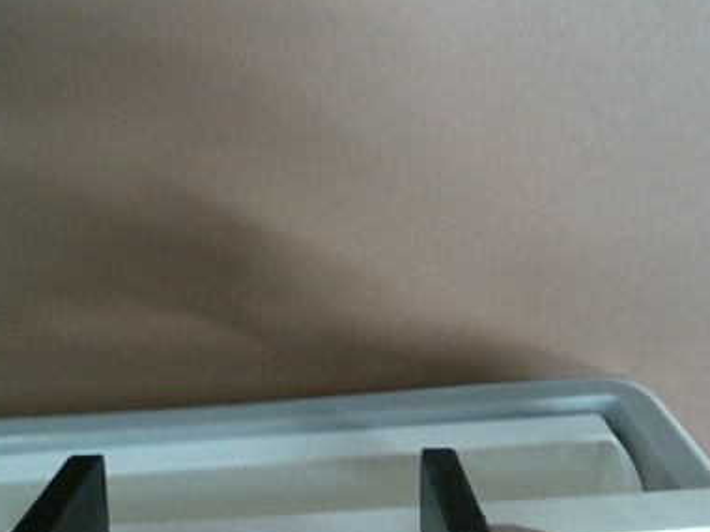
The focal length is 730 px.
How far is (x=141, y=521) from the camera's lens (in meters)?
0.232

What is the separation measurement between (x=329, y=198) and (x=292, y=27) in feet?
0.171

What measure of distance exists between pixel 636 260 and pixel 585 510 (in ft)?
0.279

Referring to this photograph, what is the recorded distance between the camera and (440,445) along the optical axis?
231 mm

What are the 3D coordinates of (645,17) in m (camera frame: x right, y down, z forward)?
(0.080, -0.069, 0.199)

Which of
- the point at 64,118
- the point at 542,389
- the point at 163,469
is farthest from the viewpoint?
the point at 542,389

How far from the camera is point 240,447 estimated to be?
0.753 ft

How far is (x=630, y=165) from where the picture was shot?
21.9 cm

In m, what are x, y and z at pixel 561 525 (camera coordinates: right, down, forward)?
(0.049, 0.061, 0.179)

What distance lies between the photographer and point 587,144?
21.5cm

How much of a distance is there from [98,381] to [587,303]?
16.4 centimetres

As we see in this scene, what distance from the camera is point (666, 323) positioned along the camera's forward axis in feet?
0.805

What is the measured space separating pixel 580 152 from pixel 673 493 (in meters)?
0.095

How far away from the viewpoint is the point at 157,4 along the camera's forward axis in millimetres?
189

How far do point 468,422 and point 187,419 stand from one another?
9.0 cm

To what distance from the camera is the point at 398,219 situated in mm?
223

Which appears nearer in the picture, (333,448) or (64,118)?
(64,118)

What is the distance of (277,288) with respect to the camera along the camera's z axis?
231 millimetres

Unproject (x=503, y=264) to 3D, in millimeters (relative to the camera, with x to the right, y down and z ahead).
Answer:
(46, -1, 232)

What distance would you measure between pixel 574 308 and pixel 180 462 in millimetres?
134

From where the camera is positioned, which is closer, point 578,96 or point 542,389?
point 578,96

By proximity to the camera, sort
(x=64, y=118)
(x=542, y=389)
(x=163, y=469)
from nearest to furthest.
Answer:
(x=64, y=118), (x=163, y=469), (x=542, y=389)
